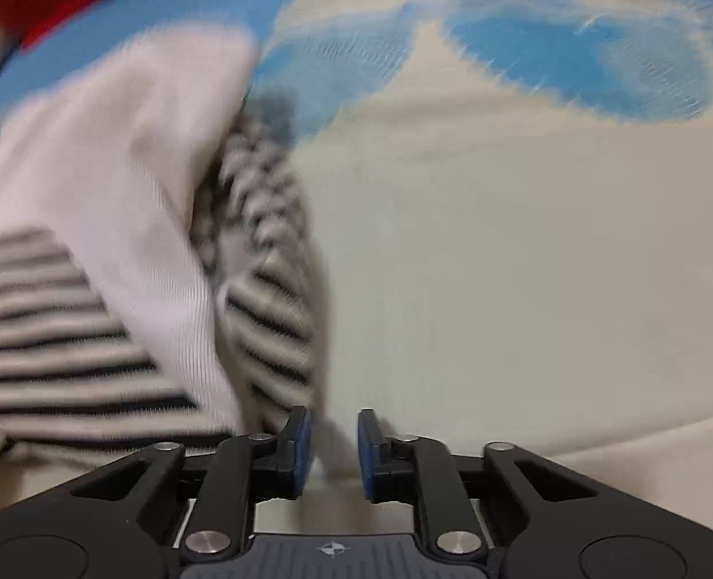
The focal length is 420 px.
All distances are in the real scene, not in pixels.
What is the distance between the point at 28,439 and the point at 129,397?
7.6 cm

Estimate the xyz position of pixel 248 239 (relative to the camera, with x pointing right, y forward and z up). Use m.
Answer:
(-0.047, 0.182, 0.022)

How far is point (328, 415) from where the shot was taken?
0.19 m

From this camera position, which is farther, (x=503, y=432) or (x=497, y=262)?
(x=497, y=262)

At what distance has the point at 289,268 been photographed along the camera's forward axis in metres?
0.18

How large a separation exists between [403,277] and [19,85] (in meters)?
0.75

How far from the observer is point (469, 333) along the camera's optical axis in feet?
0.66

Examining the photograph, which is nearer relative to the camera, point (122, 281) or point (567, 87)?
point (122, 281)

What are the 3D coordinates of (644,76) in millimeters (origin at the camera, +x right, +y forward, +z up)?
(241, 262, 181)

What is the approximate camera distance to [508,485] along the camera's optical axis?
72 millimetres

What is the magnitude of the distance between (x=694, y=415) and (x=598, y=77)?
0.25m

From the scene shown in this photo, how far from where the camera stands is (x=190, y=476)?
0.08 meters

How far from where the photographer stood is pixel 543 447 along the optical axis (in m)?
0.17

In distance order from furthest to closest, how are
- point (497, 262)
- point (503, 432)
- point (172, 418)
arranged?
point (497, 262) → point (503, 432) → point (172, 418)

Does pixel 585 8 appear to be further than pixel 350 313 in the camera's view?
Yes

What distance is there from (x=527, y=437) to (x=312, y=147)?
0.715 feet

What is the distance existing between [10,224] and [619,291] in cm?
34.4

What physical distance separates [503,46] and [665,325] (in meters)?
0.25

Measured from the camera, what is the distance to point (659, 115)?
0.24 metres

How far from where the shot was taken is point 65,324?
16.1 centimetres

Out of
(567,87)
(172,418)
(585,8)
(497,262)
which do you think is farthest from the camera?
(585,8)

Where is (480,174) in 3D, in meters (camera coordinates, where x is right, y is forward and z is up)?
(0.074, 0.241, 0.069)

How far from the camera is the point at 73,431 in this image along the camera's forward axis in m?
0.15
